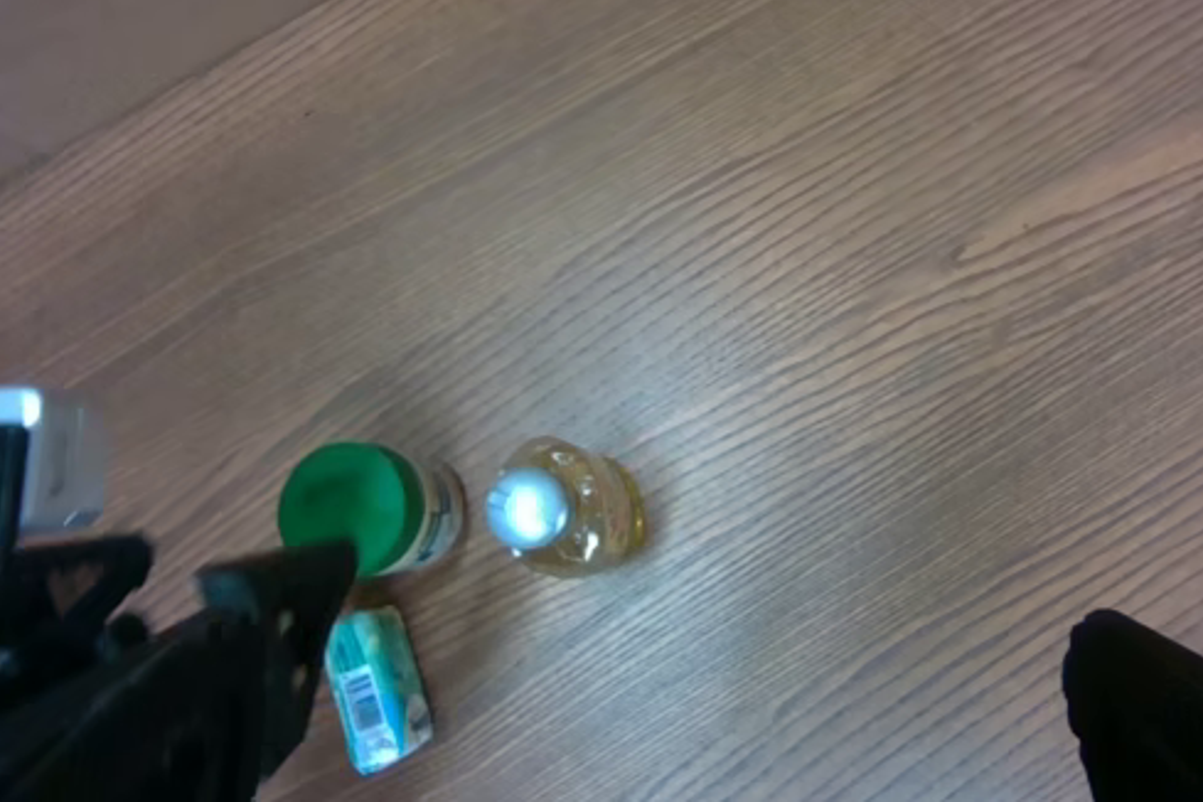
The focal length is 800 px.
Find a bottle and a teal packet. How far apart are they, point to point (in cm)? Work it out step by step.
Bottle: pixel (564, 508), depth ≈ 37.2 cm
Teal packet: pixel (375, 677), depth ≈ 40.1 cm
Offset in the image plane ≈ 13.6 cm
Depth offset = 40.1 - 37.2 = 2.9 cm
Straight-line distance = √(offset in the image plane² + depth offset²) = √(13.6² + 2.9²) = 13.9 cm
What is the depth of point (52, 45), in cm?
47.1
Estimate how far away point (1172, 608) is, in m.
0.423
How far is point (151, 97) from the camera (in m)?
0.538
